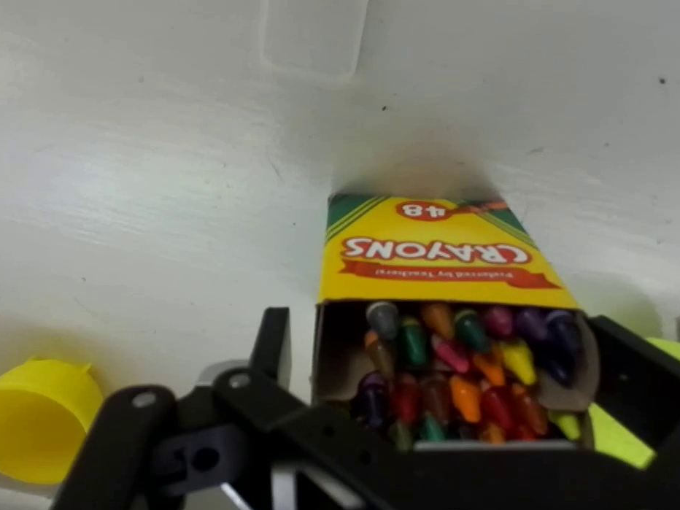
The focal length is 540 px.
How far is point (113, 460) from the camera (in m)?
0.09
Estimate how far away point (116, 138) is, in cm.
21.4
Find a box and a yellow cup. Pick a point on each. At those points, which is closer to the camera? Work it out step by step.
Box: pixel (440, 270), depth ≈ 16.0 cm
Yellow cup: pixel (33, 421), depth ≈ 24.9 cm
Comparison: 16.0 < 24.9
Answer: box
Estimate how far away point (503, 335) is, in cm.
14.3
